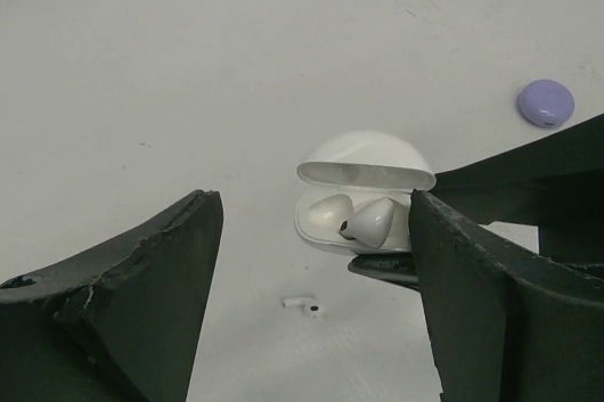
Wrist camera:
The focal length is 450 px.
Operator: how far is the white earbud @ [368, 227] off the gripper centerline, left or right? Use a full sentence.
Robot: The TCP must translate sideways to align with the white earbud @ [368, 227], by 19 mm to the right.
